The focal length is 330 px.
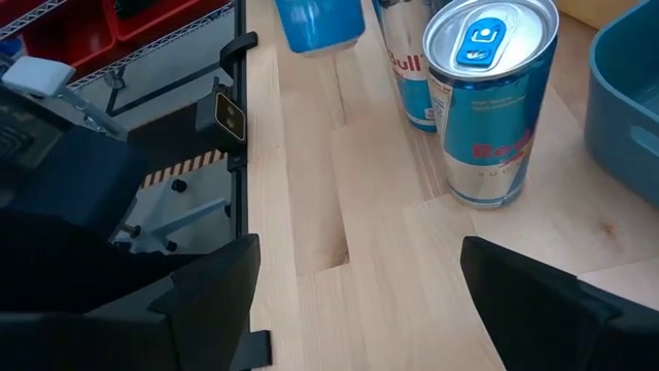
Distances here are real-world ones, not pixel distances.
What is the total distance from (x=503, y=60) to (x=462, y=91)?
1.8cm

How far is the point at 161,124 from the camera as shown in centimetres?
178.1

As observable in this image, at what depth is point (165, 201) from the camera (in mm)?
1491

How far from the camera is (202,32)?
2050 mm

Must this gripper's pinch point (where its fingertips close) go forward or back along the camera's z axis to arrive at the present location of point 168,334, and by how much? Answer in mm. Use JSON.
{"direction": "back", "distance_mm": 52}

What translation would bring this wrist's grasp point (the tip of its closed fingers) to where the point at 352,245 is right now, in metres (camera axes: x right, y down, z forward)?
(0.008, 0.026, 0.153)

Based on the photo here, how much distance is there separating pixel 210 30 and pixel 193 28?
0.60 meters

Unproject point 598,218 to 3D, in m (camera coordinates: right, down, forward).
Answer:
(0.169, 0.019, 0.208)

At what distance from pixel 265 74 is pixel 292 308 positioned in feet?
0.90

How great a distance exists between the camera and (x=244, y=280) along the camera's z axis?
0.09m

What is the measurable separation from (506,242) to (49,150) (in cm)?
126.3

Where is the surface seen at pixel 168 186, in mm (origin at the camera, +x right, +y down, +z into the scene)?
(-738, -10, 1528)

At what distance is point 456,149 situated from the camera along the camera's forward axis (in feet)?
0.60

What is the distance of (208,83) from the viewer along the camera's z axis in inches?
69.80

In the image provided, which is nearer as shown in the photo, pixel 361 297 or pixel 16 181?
pixel 361 297

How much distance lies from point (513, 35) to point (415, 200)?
0.14 m

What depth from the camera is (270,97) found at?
37.9 centimetres

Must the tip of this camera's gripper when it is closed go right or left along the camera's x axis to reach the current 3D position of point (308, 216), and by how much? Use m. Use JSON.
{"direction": "left", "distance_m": 0.029}

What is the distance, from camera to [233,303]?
85 millimetres

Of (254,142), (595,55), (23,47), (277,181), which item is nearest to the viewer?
(595,55)

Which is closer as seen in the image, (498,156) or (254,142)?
(498,156)

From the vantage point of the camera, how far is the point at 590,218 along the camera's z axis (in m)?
0.21

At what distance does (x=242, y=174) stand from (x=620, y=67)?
1.007 ft

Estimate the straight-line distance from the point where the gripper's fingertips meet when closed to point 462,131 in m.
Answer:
0.09

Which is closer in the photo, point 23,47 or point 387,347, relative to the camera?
point 387,347

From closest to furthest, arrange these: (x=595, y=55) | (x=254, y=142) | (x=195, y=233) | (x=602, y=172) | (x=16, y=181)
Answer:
(x=595, y=55) < (x=602, y=172) < (x=254, y=142) < (x=16, y=181) < (x=195, y=233)

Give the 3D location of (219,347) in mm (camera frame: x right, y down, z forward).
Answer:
(-26, 37, 78)
